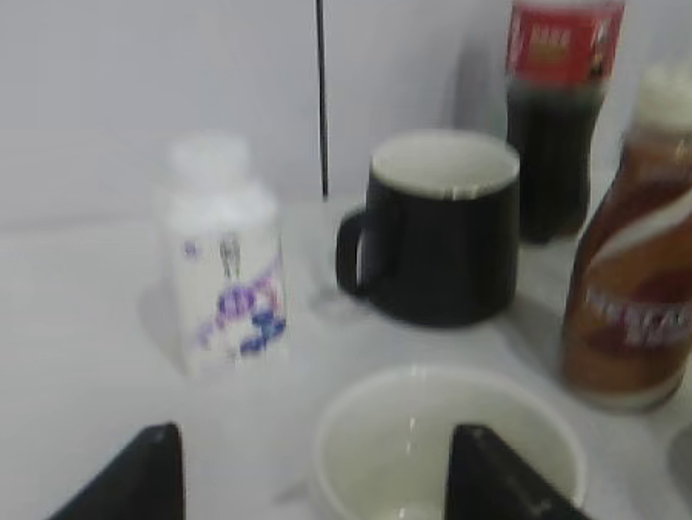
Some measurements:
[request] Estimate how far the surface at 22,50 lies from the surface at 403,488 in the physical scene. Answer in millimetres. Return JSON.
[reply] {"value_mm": 366}
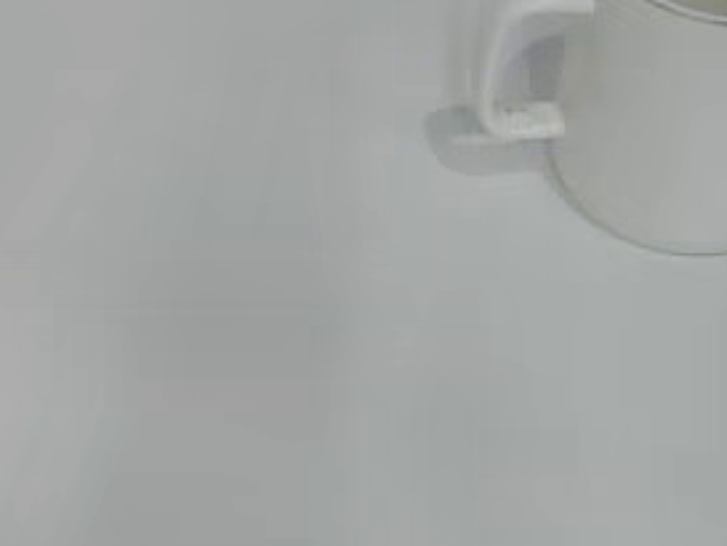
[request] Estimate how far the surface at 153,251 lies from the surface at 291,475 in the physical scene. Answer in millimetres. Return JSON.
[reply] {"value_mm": 96}
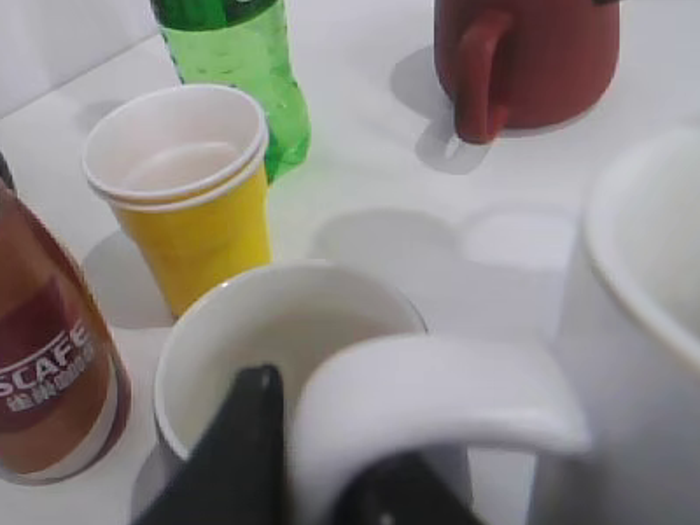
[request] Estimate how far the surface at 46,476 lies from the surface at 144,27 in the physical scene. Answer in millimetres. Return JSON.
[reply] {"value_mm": 347}
